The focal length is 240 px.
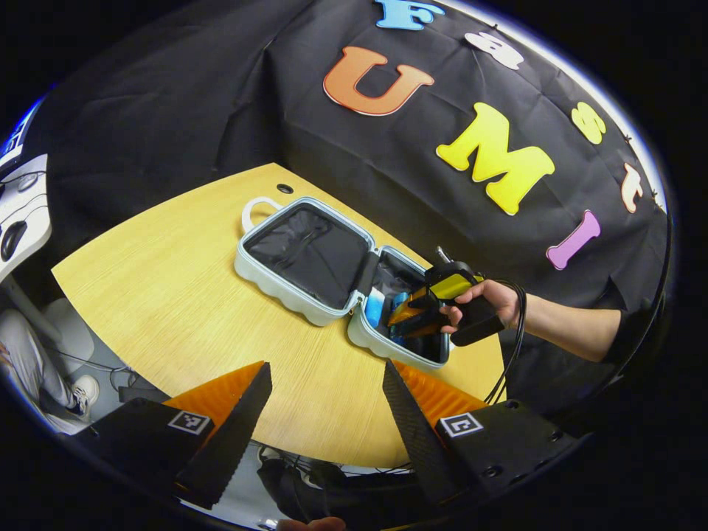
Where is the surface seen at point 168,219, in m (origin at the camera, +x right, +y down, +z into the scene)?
(-0.337, -0.099, 0.321)

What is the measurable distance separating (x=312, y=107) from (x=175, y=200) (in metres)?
0.521

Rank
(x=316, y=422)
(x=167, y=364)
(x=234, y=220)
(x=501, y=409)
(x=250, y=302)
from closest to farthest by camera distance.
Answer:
1. (x=501, y=409)
2. (x=167, y=364)
3. (x=316, y=422)
4. (x=250, y=302)
5. (x=234, y=220)

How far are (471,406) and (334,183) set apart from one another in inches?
29.96

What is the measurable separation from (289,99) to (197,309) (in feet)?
2.399

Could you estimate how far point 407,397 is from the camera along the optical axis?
101 mm

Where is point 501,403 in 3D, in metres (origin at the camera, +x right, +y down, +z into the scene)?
(0.069, 0.071, 0.073)

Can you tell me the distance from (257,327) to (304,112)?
70.9cm

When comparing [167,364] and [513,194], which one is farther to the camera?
[513,194]

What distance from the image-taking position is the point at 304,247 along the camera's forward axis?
0.438 m

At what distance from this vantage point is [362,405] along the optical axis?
309 mm

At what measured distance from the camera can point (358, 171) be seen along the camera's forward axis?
688 millimetres

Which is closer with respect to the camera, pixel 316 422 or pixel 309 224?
pixel 316 422

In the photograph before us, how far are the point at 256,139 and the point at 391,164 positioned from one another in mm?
471

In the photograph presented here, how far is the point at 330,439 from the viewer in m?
0.239

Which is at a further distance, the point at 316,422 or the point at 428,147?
the point at 428,147

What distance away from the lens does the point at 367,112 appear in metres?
0.564

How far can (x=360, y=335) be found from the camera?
0.365m

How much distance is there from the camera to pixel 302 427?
0.234m

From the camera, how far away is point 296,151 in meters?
0.671

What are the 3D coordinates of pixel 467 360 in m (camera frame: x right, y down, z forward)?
(0.327, 0.301, 0.558)

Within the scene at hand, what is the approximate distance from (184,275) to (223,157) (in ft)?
2.072

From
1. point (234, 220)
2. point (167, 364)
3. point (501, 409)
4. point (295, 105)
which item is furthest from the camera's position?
point (295, 105)
